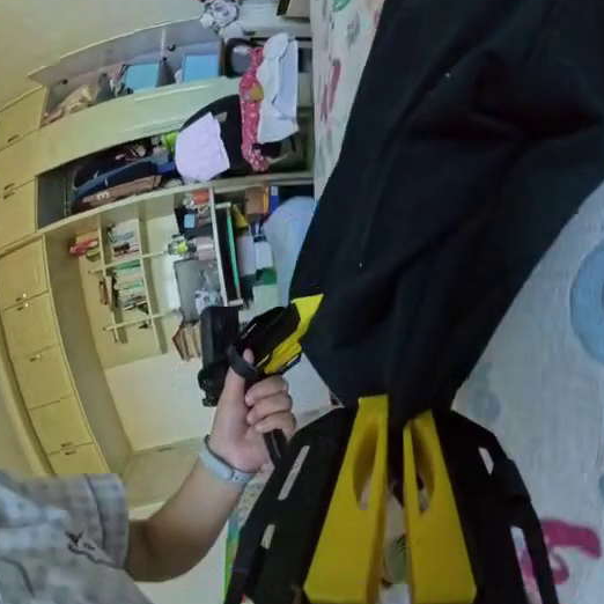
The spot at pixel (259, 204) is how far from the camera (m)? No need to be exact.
about 1.96 meters

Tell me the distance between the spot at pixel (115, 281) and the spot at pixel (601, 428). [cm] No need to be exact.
about 258 centimeters

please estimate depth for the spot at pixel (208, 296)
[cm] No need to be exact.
about 214 centimeters

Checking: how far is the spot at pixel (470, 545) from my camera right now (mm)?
about 48 millimeters

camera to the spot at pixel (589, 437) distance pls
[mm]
about 104 millimeters

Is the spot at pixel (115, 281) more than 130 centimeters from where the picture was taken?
yes

